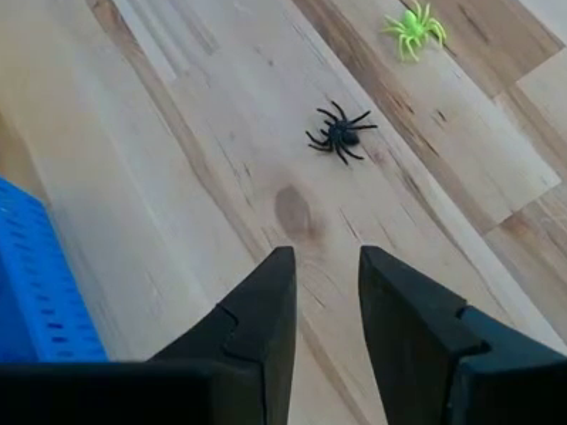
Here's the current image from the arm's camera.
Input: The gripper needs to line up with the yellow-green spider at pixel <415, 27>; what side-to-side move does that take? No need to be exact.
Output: Maybe 5 centimeters to the right.
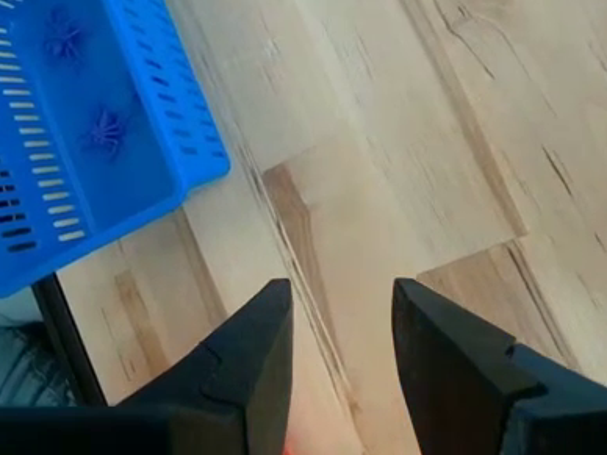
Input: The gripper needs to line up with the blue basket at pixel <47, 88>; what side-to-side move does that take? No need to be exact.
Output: Maybe 14 centimeters to the left.
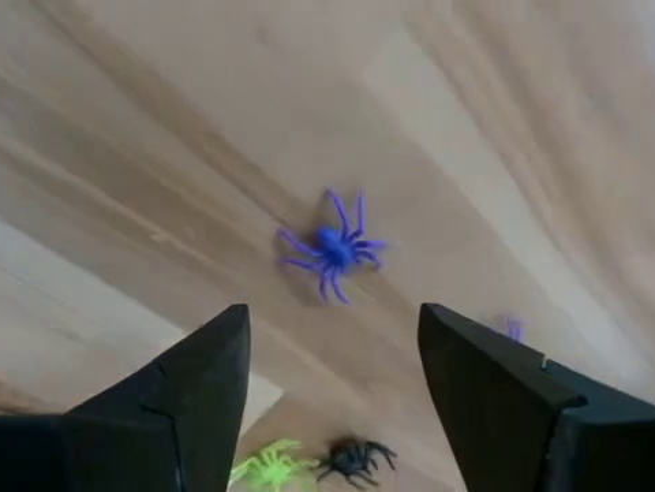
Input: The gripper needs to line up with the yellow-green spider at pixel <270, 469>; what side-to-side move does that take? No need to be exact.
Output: Maybe 2 centimeters to the left.
